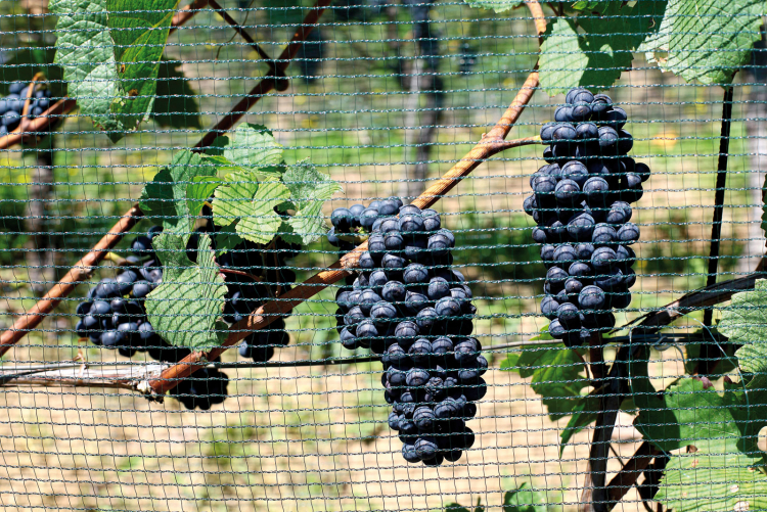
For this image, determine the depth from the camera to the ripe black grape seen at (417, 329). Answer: Around 57.4 centimeters
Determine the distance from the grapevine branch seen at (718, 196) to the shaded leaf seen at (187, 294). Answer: Around 32.8 centimeters
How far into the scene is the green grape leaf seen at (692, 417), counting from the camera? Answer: Around 60.9 centimeters
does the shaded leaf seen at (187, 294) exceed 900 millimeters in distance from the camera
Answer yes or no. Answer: No
